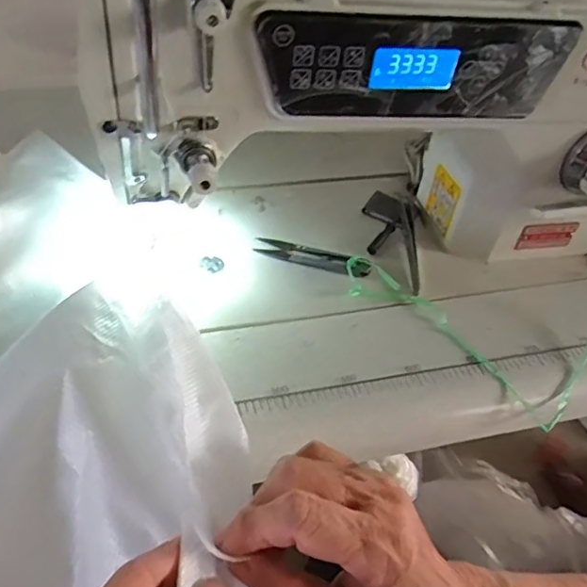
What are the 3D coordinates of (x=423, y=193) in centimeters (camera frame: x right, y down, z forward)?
(11.7, -9.0, 52.5)

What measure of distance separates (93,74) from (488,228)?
1.044ft

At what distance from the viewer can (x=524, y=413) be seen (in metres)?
0.408

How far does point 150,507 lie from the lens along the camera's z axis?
0.264m

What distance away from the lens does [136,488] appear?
26.9 cm

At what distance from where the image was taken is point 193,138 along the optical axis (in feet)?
1.193

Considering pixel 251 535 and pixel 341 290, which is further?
pixel 341 290

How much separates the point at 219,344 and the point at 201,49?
194 mm

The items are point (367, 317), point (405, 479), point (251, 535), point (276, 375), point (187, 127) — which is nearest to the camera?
point (251, 535)

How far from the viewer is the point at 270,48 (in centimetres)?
33.2

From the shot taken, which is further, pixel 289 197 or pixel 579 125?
pixel 289 197

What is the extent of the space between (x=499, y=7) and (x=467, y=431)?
0.272m

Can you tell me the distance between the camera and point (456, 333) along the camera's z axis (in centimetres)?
44.3

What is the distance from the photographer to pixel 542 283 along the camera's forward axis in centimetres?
49.0

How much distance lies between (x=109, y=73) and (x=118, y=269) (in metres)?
0.163

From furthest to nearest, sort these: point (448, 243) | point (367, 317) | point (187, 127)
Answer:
point (448, 243)
point (367, 317)
point (187, 127)

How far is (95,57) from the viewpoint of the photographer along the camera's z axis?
32.3 centimetres

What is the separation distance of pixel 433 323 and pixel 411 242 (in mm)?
85

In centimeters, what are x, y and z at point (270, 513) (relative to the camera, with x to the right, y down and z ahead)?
(-0.9, 8.4, 22.1)

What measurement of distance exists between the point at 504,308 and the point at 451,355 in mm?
73

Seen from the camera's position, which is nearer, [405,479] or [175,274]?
[175,274]

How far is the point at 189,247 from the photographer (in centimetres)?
48.5

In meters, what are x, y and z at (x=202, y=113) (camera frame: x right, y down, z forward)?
(-0.056, -0.109, 0.352)
